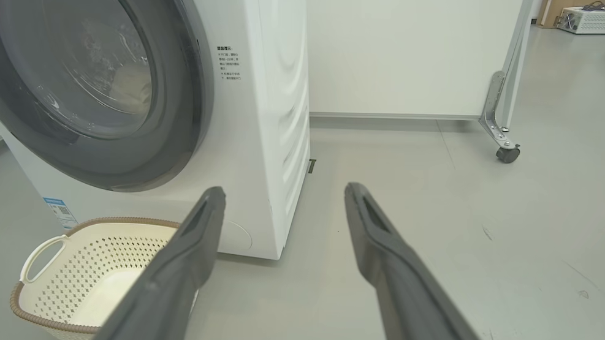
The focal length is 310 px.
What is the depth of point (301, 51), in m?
0.704
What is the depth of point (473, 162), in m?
0.961
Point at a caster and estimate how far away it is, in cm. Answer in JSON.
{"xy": [506, 154], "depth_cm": 93.3}
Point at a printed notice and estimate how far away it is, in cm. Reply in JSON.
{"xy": [228, 58], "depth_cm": 42.2}
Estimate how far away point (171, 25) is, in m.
0.369
